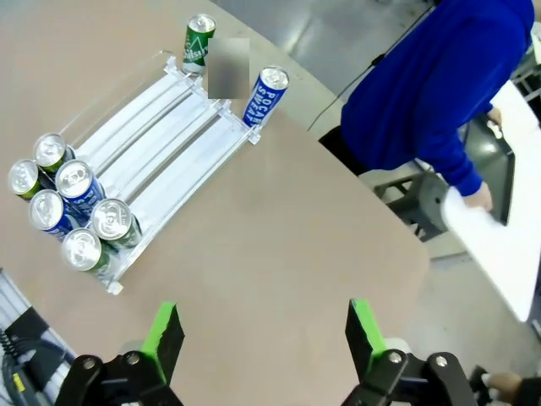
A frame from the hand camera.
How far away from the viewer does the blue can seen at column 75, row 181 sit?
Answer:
0.326 m
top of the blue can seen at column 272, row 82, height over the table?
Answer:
0.131 m
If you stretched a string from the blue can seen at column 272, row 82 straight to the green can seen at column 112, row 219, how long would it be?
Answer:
0.319 m
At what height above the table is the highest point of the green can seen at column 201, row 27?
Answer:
0.130 m
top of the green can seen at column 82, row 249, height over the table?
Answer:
0.142 m
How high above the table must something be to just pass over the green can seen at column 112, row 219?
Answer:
0.142 m
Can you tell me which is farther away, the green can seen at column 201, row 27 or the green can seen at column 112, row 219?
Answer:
The green can seen at column 201, row 27
